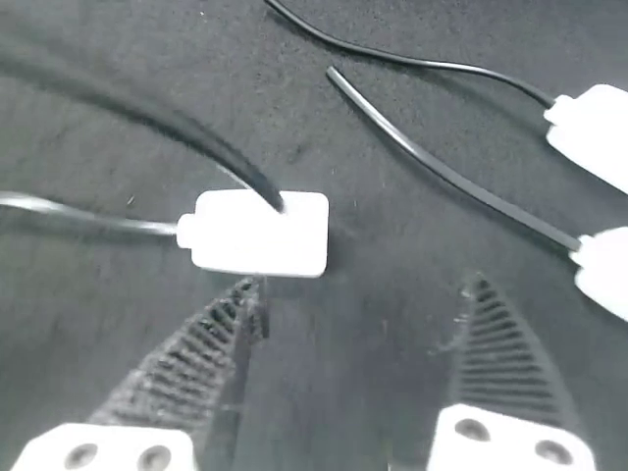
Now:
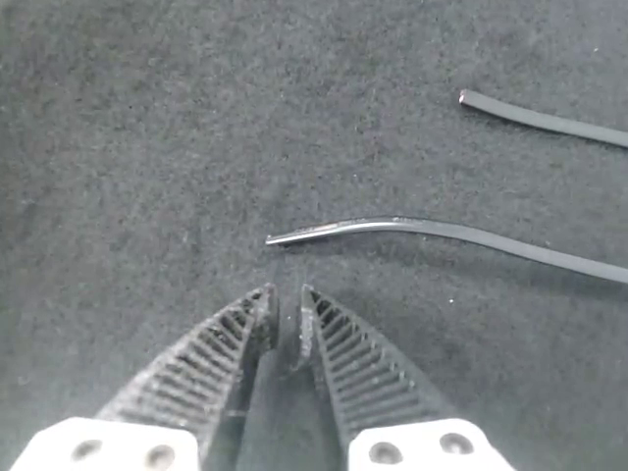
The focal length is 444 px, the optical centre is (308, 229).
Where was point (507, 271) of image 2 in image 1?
out of view
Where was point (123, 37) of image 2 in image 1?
hidden
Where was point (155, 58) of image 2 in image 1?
hidden
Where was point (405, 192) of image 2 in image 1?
out of view
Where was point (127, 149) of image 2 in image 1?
out of view
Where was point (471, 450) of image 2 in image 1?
on the gripper
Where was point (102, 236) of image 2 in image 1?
out of view
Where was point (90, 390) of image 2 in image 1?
out of view
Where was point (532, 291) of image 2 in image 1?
out of view
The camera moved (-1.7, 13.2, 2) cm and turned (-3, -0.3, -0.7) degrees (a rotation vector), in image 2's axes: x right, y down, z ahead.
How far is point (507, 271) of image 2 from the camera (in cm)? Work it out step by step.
Match in image 1: out of view, so can't triangulate
Depth by eye ≈ 14.7 cm
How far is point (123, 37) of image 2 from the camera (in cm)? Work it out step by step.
Match in image 1: hidden, so can't triangulate
Depth by eye ≈ 15.2 cm
